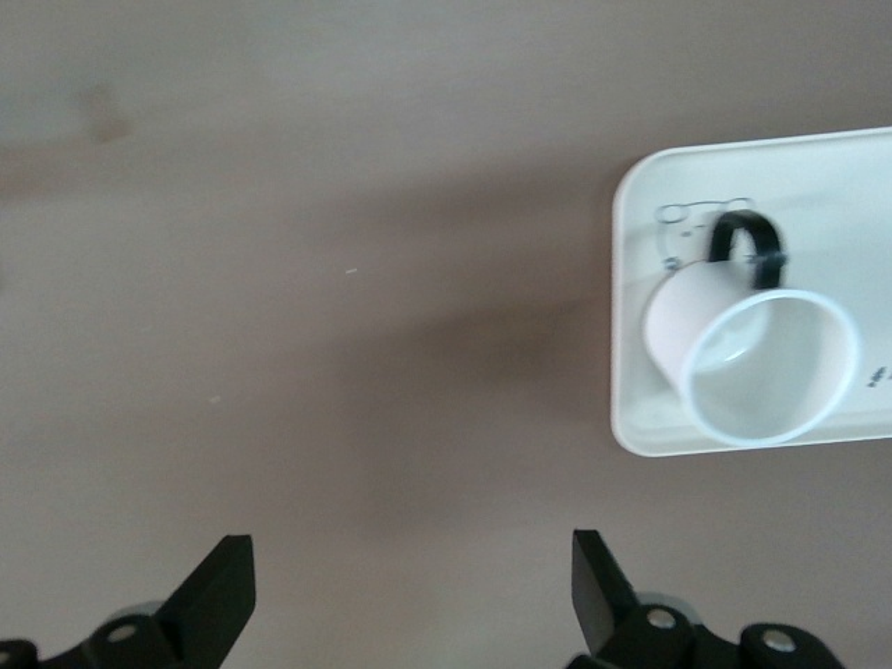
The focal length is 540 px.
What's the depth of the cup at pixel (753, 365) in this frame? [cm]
Roughly 38.2 cm.
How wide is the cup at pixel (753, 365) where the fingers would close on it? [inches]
Around 3.2 in across.
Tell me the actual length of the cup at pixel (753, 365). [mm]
119 mm.
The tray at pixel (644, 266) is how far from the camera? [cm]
35.3 cm or so.
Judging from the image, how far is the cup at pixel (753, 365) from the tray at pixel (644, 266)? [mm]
About 114 mm, straight-line.
